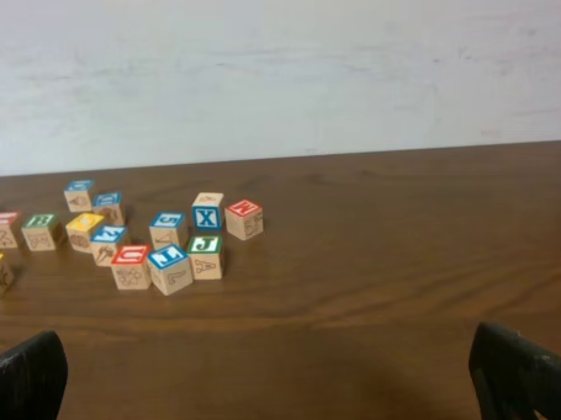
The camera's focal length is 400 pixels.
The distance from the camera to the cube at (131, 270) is 36 cm.
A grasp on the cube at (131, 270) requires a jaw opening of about 3 cm.
